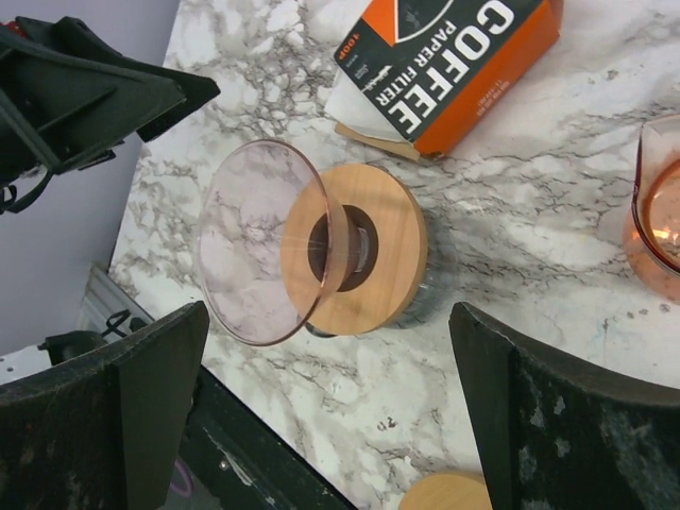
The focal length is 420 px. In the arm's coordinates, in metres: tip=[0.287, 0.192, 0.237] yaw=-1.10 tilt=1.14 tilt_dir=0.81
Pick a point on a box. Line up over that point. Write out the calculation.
Box: at (432, 63)
Where the gripper would land: (506, 317)
Offset right in the picture ≈ -0.024 m
Offset up in the picture ≈ 0.195 m
Picture right, in the arm's axes = (cos(yaw), sin(yaw)) = (cos(-1.10), sin(-1.10)) = (0.454, -0.891)
Picture up, in the arm's axes = (-sin(yaw), cos(yaw)) = (0.891, 0.454)
Move = offset right × picture right + offset up × picture up = -0.024 × (0.454, -0.891) + 0.195 × (0.891, 0.454) = (0.163, 0.110) m
Goal = tip + move = (0.287, 0.192) + (0.163, 0.110) = (0.450, 0.302) m
Length of the move = √(0.163² + 0.110²) = 0.197 m
Already lined up (within 0.02 m)? 0.197 ≥ 0.02, so no
